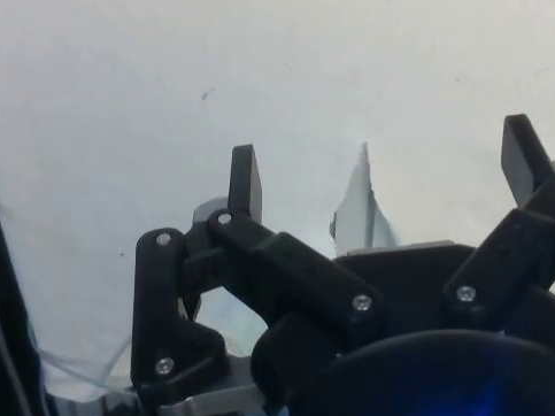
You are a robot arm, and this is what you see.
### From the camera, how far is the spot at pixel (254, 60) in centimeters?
62.9

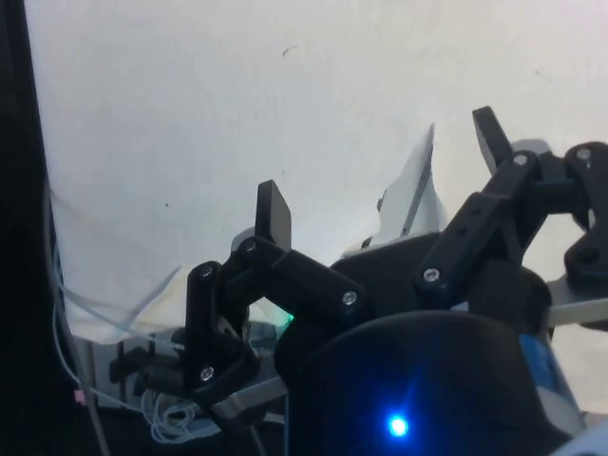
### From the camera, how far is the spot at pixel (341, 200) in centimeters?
61.6

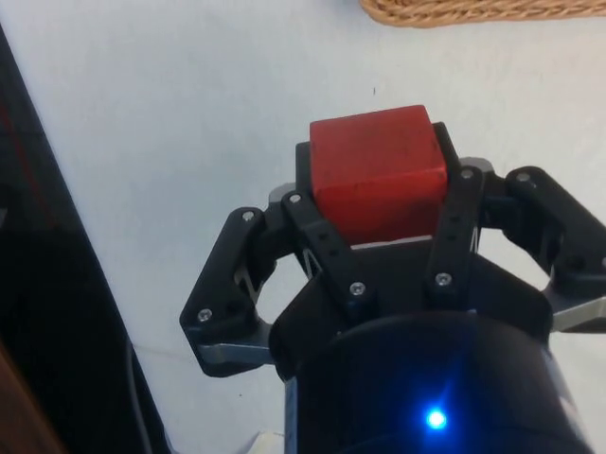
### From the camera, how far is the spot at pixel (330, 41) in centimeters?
43.9

